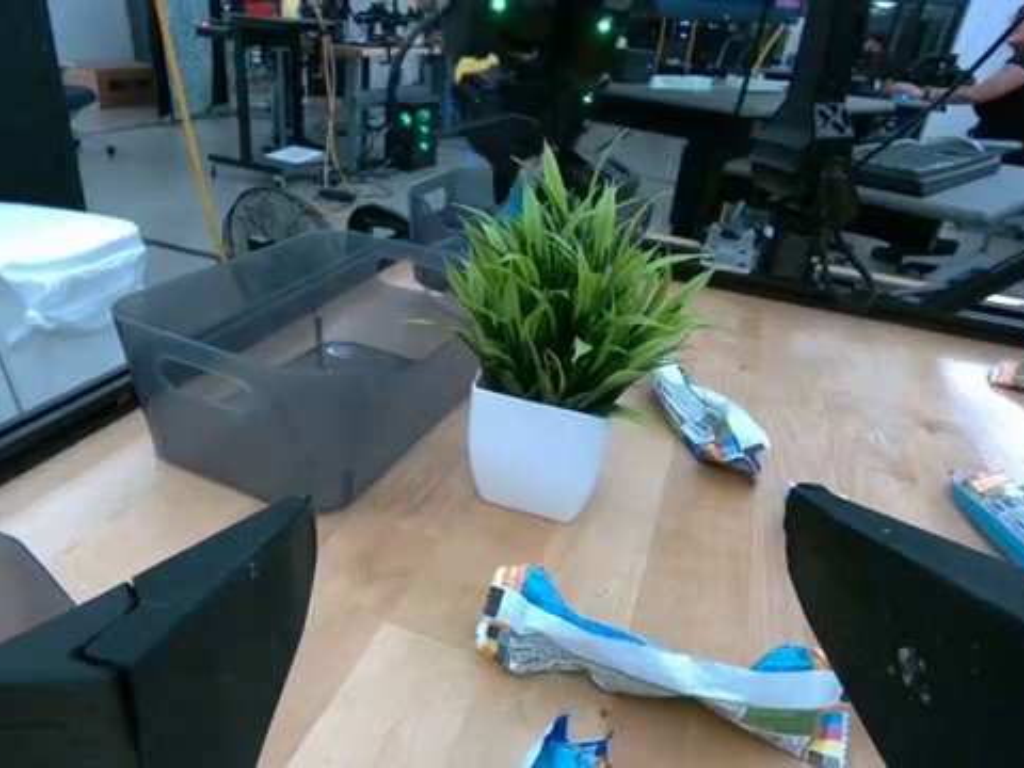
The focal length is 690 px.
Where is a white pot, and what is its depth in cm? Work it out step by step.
Location: (538, 446)
Endpoints: (467, 434), (597, 476)
Size in the image = sqrt((597 - 467)**2 + (476 - 434)**2) = 137 px
True size ~ 6.4 cm
Depth = focal length * true size / size in the image = 690 * 6.4 / 137 = 32.2 cm
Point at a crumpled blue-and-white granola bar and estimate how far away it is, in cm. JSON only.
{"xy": [660, 656], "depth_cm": 23.7}
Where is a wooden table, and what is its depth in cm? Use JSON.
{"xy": [818, 461], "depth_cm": 41.9}
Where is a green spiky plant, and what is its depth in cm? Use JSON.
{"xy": [566, 289], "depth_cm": 29.7}
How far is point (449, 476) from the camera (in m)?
0.371
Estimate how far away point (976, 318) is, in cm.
64.0
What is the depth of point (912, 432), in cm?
46.3
